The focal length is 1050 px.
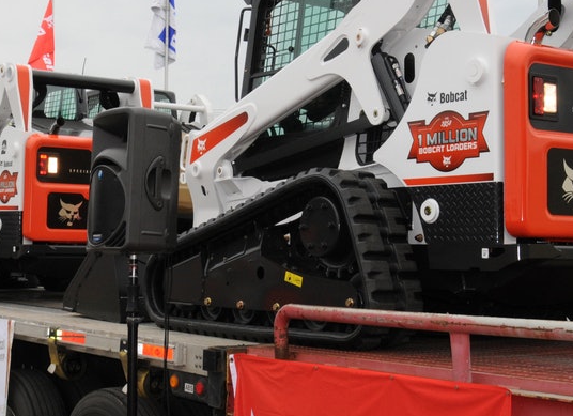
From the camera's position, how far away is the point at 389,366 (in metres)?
4.04

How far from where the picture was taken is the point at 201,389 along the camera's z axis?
4680 mm

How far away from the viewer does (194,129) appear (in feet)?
27.6

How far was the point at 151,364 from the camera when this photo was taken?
5.07 m

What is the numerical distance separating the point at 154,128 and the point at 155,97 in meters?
6.90

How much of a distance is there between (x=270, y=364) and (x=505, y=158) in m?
1.32

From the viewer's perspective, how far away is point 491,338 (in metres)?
5.62

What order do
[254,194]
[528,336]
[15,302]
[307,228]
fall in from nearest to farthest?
1. [528,336]
2. [307,228]
3. [254,194]
4. [15,302]

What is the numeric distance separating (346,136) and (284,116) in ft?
1.65

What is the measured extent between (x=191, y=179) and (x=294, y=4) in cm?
126

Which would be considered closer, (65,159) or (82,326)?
(82,326)

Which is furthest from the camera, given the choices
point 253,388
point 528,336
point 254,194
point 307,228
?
point 254,194

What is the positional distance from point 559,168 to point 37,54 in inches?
646

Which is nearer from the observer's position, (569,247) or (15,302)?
(569,247)

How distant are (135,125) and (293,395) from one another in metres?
1.53

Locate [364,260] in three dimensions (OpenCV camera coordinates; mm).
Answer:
(352, 238, 4800)

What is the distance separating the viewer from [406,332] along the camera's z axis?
5151 millimetres

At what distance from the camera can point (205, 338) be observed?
5386 mm

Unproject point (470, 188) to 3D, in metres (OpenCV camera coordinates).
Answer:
(0.82, -0.09, 4.67)

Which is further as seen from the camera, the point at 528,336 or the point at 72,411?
the point at 72,411

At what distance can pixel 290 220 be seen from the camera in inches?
217

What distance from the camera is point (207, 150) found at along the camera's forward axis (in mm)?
6484

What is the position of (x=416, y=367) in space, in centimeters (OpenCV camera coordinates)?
(48, 59, 393)
